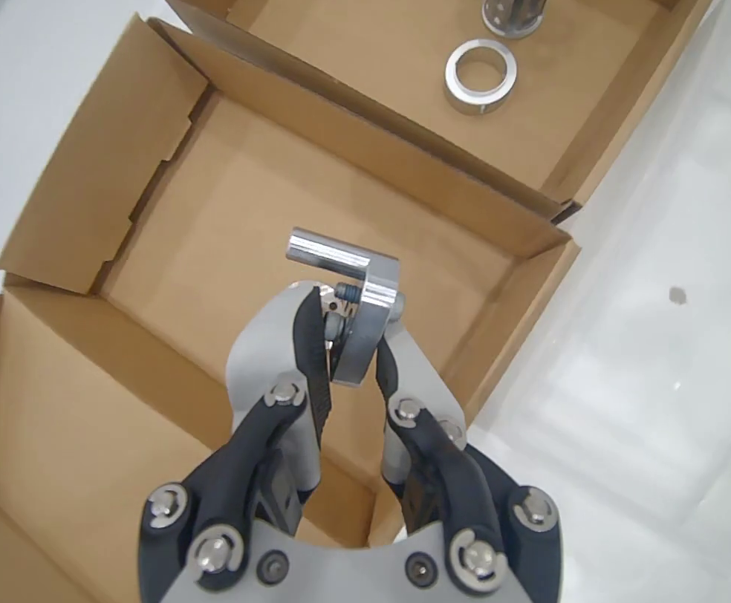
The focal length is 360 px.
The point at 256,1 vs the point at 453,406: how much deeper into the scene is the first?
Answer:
18.5 centimeters
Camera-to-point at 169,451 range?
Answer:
20.5 centimeters
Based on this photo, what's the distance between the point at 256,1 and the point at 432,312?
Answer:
28.6 centimeters
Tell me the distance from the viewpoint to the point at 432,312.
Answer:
25.9 centimeters
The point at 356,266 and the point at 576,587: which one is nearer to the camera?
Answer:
The point at 356,266
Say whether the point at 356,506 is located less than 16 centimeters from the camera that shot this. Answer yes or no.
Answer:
No
